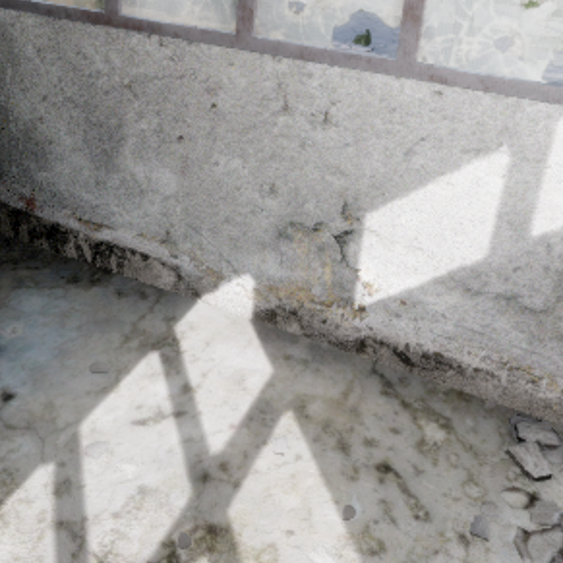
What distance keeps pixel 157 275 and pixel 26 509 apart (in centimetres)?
252

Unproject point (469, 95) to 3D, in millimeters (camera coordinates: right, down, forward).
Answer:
(1324, -1319, 4176)

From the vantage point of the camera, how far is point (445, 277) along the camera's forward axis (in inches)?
198

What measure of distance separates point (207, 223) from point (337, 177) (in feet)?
4.71

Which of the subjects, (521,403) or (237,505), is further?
(521,403)

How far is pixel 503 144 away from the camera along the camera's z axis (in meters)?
4.26

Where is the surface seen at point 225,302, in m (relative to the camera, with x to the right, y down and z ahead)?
(-0.54, 0.15, 6.19)

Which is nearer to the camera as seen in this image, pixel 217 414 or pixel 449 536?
pixel 449 536

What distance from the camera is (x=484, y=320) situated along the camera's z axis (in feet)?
16.7

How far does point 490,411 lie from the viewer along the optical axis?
538 cm

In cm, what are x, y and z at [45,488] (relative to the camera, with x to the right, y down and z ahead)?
(-160, 134, 458)

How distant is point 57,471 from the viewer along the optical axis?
15.4 feet

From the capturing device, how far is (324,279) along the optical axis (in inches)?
218

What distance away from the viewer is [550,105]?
13.1 ft

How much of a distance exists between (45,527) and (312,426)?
197 cm

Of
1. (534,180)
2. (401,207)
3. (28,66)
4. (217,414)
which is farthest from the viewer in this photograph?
(28,66)

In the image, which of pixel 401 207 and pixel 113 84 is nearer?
pixel 401 207

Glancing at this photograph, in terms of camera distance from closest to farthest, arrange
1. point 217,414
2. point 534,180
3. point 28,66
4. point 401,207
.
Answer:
1. point 534,180
2. point 401,207
3. point 217,414
4. point 28,66

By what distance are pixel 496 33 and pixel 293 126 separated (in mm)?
16406

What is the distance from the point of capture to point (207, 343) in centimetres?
584

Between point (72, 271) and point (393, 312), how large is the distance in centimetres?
338

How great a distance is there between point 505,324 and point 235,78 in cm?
292

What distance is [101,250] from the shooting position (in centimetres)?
656
